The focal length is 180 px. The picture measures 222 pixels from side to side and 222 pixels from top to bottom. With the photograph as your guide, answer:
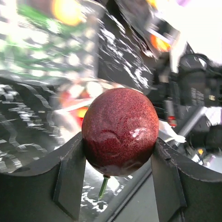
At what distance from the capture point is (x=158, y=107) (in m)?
0.29

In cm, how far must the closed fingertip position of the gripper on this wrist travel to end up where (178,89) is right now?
13.1

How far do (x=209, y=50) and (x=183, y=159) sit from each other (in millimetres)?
731

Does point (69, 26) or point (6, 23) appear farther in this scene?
point (69, 26)

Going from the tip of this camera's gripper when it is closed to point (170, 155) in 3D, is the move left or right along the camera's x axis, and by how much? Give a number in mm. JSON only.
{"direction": "right", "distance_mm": 23}

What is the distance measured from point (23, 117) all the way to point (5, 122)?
3.6 centimetres

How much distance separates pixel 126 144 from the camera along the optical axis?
10.7cm

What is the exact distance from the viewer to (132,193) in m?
0.50

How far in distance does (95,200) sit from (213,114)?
680mm

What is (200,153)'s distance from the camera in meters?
0.60

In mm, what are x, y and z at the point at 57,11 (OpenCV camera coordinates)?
(-133, -248, 456)

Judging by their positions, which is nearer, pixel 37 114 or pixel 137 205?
pixel 37 114

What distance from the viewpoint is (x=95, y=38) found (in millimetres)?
505

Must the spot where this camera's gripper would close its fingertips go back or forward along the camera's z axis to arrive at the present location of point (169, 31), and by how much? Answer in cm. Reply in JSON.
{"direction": "forward", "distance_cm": 5.7}

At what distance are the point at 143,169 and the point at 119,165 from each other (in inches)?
1.24

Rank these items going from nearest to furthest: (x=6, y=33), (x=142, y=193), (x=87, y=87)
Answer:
(x=142, y=193), (x=87, y=87), (x=6, y=33)

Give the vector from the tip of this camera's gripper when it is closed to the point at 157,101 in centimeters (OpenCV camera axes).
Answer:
(6.8, -3.7, 13.9)

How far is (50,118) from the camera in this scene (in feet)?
1.45

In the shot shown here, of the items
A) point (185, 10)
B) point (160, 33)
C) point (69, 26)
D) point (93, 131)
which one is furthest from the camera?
point (185, 10)

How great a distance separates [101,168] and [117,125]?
0.099ft

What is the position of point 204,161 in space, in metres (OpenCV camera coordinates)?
(0.323, 0.176, 0.601)

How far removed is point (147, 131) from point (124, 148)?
0.02 meters

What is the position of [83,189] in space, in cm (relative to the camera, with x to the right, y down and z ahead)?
(-0.9, 2.7, 6.3)

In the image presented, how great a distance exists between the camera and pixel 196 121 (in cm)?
60.5

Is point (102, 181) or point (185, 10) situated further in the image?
point (185, 10)

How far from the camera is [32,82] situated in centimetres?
43.3

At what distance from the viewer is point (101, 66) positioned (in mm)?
505
